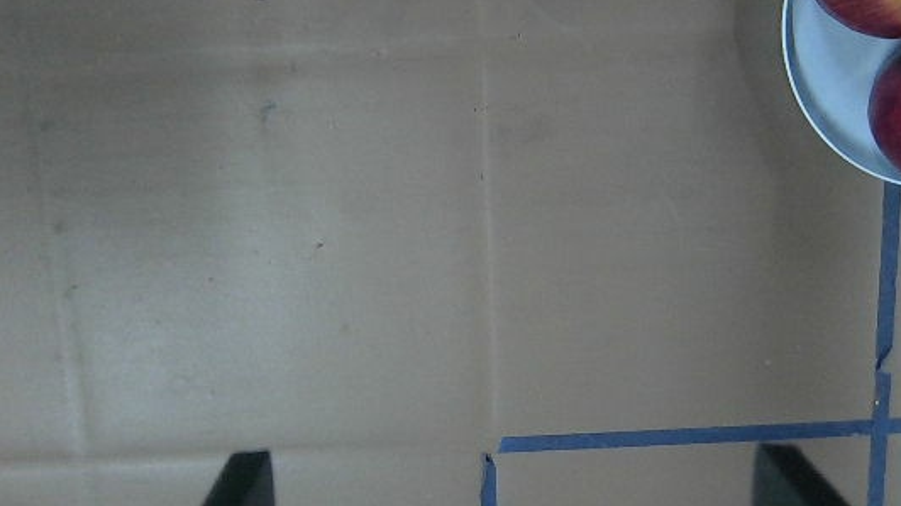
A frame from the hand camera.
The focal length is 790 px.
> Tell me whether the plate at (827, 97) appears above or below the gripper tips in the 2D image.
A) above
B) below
A
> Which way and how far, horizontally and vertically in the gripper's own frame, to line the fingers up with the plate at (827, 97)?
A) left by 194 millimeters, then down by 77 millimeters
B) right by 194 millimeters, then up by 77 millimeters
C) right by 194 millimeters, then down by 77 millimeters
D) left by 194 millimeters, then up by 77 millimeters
B
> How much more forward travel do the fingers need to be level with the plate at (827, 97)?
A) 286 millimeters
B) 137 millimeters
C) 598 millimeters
A
